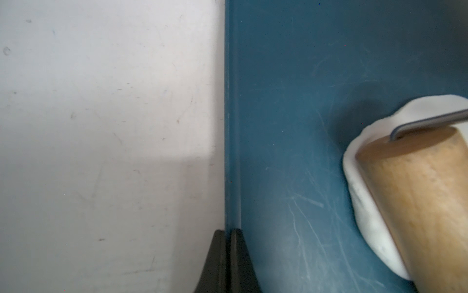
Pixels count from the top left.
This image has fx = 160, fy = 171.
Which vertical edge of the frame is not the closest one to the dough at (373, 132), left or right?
left

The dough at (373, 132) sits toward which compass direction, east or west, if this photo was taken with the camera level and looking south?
west

